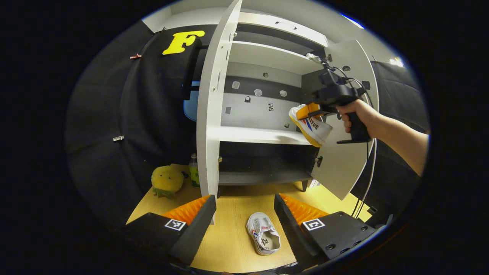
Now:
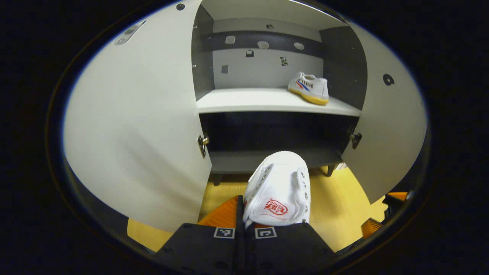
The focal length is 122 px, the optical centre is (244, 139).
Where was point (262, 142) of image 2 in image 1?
[252, 166]
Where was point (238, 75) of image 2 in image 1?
[237, 116]
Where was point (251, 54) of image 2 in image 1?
[248, 100]
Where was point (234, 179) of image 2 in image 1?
[230, 193]
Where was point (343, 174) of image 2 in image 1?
[316, 189]
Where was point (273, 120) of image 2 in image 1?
[259, 151]
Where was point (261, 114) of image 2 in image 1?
[251, 147]
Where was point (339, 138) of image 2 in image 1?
[309, 161]
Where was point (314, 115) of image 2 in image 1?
[290, 147]
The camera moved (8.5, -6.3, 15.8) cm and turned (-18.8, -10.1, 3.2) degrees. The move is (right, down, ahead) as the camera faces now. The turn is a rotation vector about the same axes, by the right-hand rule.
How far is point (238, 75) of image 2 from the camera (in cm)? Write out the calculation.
Match in image 1: (237, 116)
Lens distortion: too large to triangulate
Depth by eye ≈ 42.9 cm
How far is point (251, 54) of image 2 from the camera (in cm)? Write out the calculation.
Match in image 1: (248, 100)
Lens distortion: too large to triangulate
Depth by eye ≈ 37.1 cm
